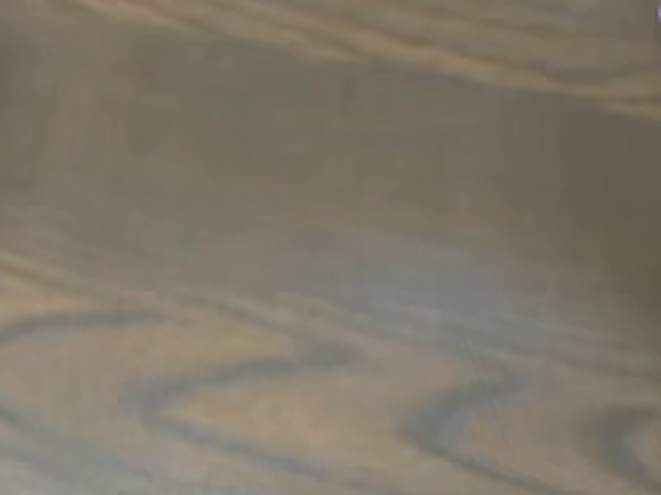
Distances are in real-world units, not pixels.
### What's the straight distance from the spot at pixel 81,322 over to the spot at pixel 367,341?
149 millimetres

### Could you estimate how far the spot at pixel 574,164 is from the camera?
492 millimetres

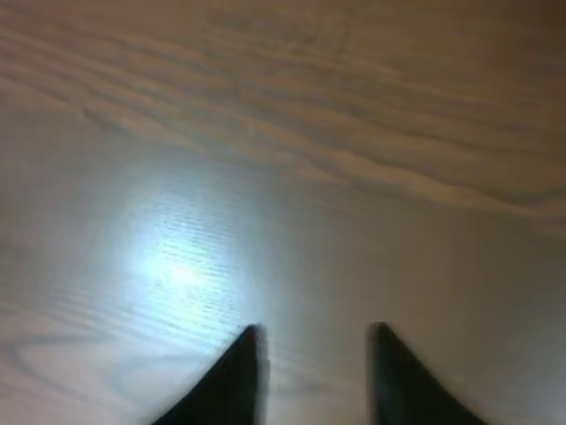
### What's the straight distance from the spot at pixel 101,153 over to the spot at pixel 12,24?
107 millimetres

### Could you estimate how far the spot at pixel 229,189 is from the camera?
302 millimetres

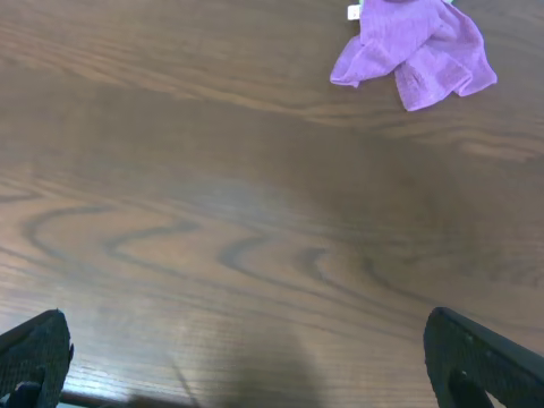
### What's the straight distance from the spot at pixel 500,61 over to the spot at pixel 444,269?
369 millimetres

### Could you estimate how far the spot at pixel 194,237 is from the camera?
436 millimetres

